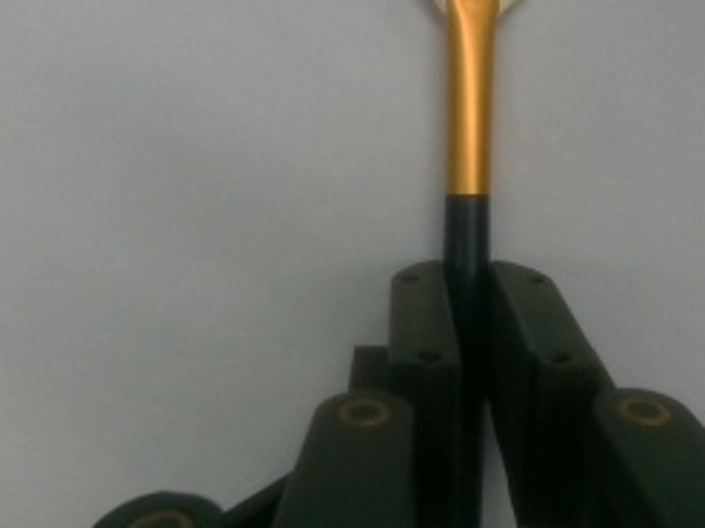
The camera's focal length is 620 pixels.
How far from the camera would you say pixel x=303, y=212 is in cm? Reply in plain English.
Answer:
The camera is 11 centimetres from pixel x=303, y=212.
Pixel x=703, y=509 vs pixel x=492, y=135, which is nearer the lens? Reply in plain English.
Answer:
Pixel x=703, y=509 is closest.
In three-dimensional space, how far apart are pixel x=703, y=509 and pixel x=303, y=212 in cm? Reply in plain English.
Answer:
Estimated: 8 centimetres.
